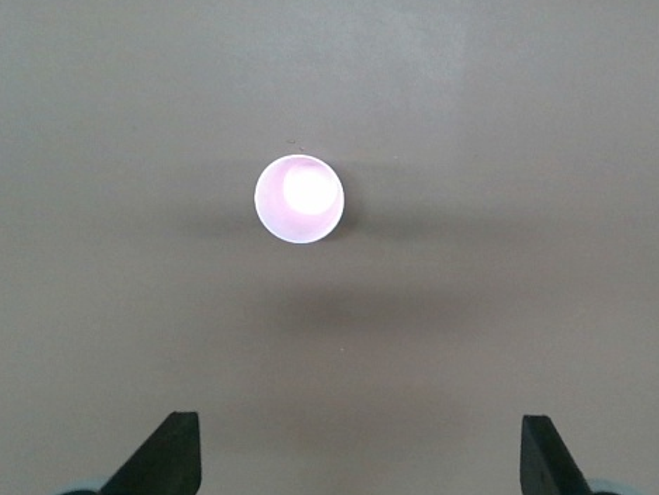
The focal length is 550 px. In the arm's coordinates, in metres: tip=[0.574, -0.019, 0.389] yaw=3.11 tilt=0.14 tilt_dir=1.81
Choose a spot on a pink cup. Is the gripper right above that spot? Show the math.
Pink cup: pixel (298, 197)
Spot straight below the gripper: (373, 197)
Offset right in the image ≈ -0.073 m
Offset up in the image ≈ 0.004 m
Image right, in the arm's axes = (cos(yaw), sin(yaw)) = (cos(3.11), sin(3.11)) = (-1.000, 0.032)
Image up, in the arm's axes = (-sin(yaw), cos(yaw)) = (-0.032, -1.000)
Move = offset right × image right + offset up × image up = -0.073 × (-1.000, 0.032) + 0.004 × (-0.032, -1.000) = (0.073, -0.006) m
Target = tip + move = (0.574, -0.019) + (0.073, -0.006) = (0.647, -0.025) m
Distance to move = √(0.073² + (-0.006)²) = 0.073 m
Lined up (within 0.02 m)? 0.073 ≥ 0.02, so no
